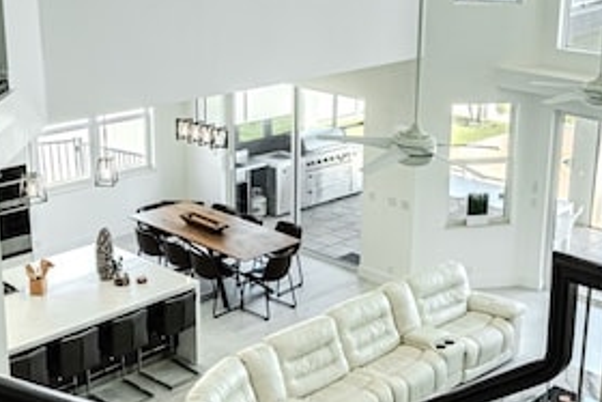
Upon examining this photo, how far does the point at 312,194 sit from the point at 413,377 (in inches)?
268

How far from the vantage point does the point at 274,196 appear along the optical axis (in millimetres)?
14519

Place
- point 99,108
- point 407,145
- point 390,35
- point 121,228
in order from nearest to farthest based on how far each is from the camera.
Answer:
1. point 407,145
2. point 99,108
3. point 390,35
4. point 121,228

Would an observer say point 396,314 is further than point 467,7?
No

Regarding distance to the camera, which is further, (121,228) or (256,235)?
(121,228)

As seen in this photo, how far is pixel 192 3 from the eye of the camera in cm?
853

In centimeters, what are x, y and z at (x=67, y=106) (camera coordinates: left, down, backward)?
(190, -78, -777)

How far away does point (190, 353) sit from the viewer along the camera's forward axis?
9.87 meters

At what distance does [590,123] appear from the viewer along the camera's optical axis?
1146cm

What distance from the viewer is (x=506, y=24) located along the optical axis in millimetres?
11264

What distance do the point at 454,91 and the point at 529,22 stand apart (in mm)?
1322

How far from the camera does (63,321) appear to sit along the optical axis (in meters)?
8.69

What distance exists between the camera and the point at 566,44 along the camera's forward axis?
11251 millimetres

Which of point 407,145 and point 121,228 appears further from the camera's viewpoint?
point 121,228

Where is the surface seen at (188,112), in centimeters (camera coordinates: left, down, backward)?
(170, -136, -1427)

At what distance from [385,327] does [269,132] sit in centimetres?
631

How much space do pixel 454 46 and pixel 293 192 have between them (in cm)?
371

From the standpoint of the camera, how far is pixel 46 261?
9.83m

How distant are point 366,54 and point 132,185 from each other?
192 inches

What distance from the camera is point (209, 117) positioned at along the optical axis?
14.1 meters

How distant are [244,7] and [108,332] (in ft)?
11.0

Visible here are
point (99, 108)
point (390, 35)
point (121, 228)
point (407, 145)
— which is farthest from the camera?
point (121, 228)

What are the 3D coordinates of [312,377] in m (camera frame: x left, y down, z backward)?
(-0.11, 1.52, -8.01)
